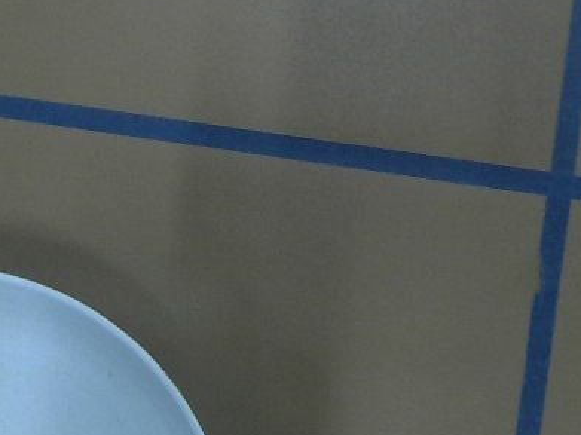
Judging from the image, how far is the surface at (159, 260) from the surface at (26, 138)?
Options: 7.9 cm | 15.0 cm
7.9 cm
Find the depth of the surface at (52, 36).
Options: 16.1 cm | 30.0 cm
30.0 cm
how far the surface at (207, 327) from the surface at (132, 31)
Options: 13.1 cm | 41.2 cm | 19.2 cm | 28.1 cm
13.1 cm
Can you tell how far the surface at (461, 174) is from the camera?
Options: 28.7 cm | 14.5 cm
28.7 cm
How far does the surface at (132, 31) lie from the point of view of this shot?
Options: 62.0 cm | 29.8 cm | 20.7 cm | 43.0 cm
29.8 cm
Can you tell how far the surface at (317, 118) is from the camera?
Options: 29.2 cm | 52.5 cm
29.2 cm
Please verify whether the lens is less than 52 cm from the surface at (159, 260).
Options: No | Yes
Yes
